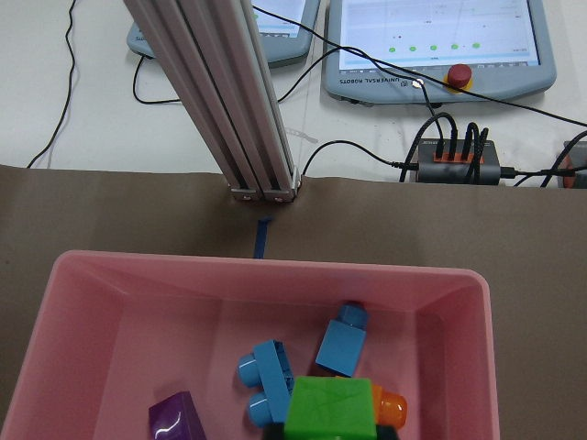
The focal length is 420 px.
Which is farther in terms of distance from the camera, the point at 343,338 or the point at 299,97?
the point at 299,97

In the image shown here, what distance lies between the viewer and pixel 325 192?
43.8 centimetres

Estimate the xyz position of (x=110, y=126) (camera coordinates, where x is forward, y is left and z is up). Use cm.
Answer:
(65.8, 28.6, 14.4)

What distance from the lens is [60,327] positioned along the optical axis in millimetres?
337

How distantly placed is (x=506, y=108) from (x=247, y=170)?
0.39 meters

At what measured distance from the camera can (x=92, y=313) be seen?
37.3cm

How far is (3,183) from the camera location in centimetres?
50.2

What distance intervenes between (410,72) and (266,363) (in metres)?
0.43

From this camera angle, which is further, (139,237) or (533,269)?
(139,237)

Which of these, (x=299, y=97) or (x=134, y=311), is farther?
(x=299, y=97)

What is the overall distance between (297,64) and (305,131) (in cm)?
12.5

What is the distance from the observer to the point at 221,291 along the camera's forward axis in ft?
1.26

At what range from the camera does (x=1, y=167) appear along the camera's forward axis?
0.51 meters

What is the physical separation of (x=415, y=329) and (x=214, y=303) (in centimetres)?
18.8

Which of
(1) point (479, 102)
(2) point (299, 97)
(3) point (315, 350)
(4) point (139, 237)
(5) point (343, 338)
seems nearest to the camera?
(5) point (343, 338)

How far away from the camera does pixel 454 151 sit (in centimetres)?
51.3

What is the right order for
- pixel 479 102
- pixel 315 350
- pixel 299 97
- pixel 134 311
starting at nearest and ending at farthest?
pixel 315 350 < pixel 134 311 < pixel 479 102 < pixel 299 97

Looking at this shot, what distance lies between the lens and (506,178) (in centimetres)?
50.7

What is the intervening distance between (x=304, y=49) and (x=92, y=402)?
1.729ft

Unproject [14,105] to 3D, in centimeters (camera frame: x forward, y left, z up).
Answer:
(69.9, 46.4, 18.7)

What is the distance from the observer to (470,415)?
11.51 inches

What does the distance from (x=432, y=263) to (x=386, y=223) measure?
0.06 metres

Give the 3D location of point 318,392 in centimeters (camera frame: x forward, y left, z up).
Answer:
(15.7, -0.9, -6.5)
